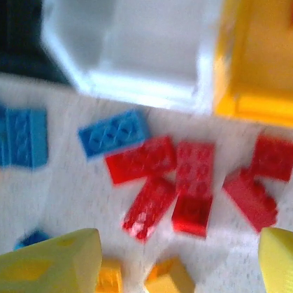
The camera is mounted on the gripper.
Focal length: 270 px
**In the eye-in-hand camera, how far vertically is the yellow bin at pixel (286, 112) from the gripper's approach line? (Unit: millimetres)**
4 millimeters up

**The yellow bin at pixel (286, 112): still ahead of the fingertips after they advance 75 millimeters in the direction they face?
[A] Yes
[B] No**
A

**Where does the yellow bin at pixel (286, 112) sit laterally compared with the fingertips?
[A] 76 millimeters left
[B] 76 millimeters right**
B

